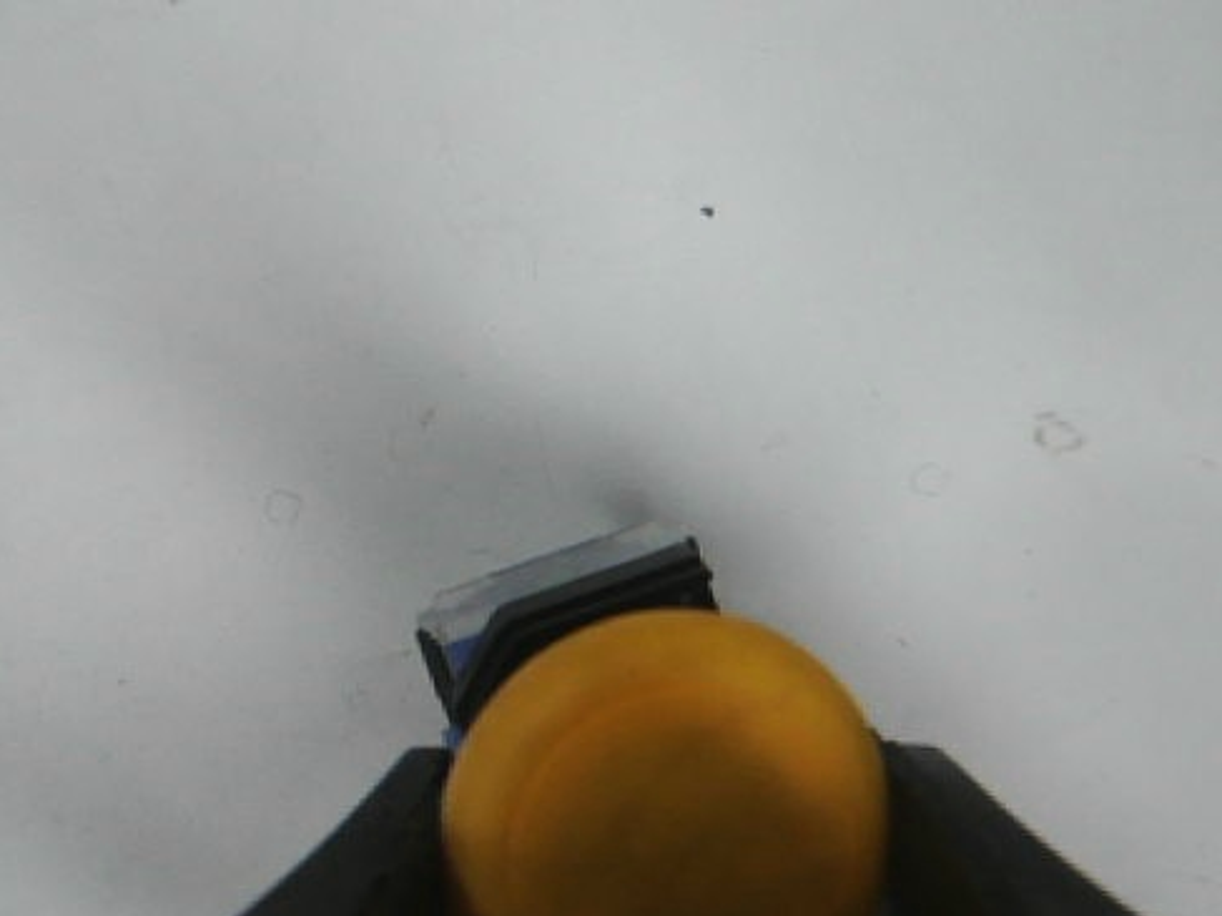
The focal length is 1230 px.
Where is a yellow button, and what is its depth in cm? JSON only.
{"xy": [668, 816], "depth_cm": 10.2}
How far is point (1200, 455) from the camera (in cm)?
21.3
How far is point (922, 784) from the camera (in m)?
0.110
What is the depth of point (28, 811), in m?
0.191
